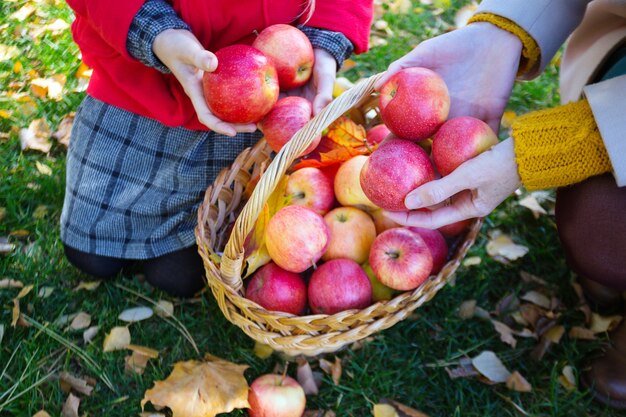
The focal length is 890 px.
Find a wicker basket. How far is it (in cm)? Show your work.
Location: (244, 222)
Opposite edges: (244, 150), (344, 346)
Span in the image = sqrt((344 - 244)^2 + (346 - 150)^2) = 220 px
Physical span ≈ 24.5 cm
Distance = focal length * physical span / span in the image = 890 * 24.5 / 220 = 99.1 cm
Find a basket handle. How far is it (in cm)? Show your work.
Location: (278, 172)
Opposite edges: (220, 270), (376, 74)
Span in the image = sqrt((376 - 220)^2 + (270 - 74)^2) = 251 px
Physical span ≈ 26.2 cm
Distance = focal length * physical span / span in the image = 890 * 26.2 / 251 = 92.9 cm
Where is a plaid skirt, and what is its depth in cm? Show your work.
Location: (137, 182)
Opposite edges: (61, 214), (259, 132)
Span in the image = sqrt((259 - 61)^2 + (214 - 132)^2) = 214 px
Physical span ≈ 27.6 cm
Distance = focal length * physical span / span in the image = 890 * 27.6 / 214 = 114.8 cm
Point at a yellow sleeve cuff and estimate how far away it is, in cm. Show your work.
Location: (559, 146)
Opposite edges: (515, 153), (602, 141)
Span in the image = sqrt((602 - 515)^2 + (153 - 141)^2) = 88 px
Physical span ≈ 9.1 cm
Distance = focal length * physical span / span in the image = 890 * 9.1 / 88 = 92.0 cm
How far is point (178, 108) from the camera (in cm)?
106.5
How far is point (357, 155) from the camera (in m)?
1.103
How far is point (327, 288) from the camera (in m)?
1.010
